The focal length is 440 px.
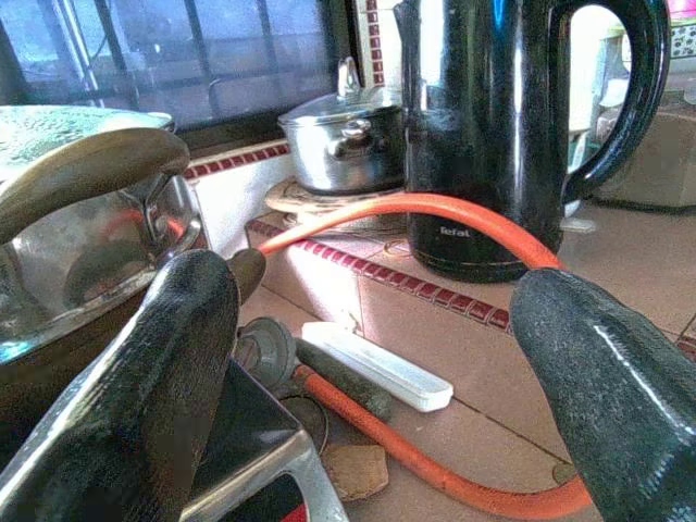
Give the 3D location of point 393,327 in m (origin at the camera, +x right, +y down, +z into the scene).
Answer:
(0.041, 0.071, 0.471)

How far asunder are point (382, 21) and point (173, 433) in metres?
0.824

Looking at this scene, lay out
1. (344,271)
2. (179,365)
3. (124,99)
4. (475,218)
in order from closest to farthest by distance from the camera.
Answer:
(179,365), (475,218), (344,271), (124,99)

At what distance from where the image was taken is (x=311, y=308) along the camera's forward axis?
0.602 metres

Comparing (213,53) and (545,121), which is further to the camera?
(213,53)

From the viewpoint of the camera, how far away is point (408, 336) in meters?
0.454

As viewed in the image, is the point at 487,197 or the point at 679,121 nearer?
the point at 487,197

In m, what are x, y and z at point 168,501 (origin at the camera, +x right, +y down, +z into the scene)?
(-0.028, 0.036, 0.065)

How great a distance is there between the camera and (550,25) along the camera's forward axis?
338 mm

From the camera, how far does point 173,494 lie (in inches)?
2.65

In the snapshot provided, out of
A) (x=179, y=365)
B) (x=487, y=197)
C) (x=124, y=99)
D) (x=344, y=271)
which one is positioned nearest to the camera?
(x=179, y=365)

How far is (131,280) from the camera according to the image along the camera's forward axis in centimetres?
23.0

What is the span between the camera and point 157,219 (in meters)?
0.248

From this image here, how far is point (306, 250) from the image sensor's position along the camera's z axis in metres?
0.569

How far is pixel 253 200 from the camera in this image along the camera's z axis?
0.669 m

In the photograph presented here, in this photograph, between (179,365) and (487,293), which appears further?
(487,293)

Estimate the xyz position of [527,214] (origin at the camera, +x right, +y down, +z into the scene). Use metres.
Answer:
(0.153, -0.041, 0.387)

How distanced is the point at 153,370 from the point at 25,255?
16.4 cm

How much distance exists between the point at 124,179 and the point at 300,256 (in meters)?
0.403

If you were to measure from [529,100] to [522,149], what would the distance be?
39 millimetres

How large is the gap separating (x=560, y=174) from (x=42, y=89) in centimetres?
66.6

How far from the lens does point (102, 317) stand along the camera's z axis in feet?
0.712

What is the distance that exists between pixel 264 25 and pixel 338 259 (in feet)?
1.632
